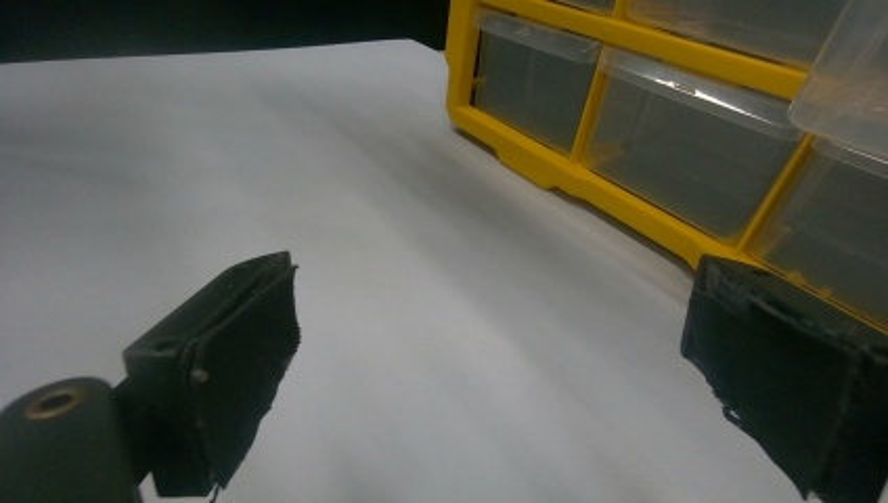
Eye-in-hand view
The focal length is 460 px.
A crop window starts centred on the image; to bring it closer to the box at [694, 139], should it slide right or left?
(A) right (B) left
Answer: (A)
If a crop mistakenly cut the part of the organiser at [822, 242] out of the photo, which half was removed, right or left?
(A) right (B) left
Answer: (A)
